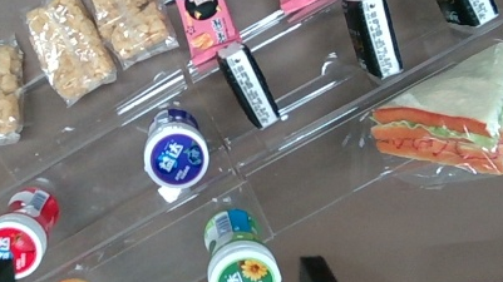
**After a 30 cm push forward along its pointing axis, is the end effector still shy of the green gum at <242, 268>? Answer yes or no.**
no

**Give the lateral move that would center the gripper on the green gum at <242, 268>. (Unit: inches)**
right: 1.8 in

